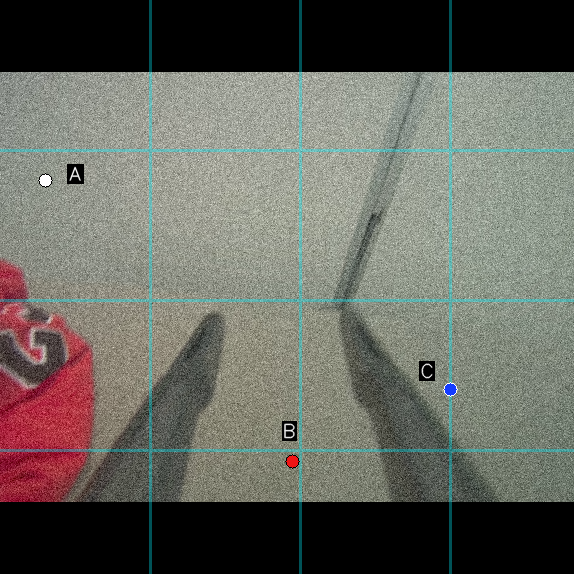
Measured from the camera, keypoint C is 33 centimetres away.
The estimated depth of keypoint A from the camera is 59 centimetres.
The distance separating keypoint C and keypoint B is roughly 22 centimetres.
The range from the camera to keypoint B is 22 centimetres.
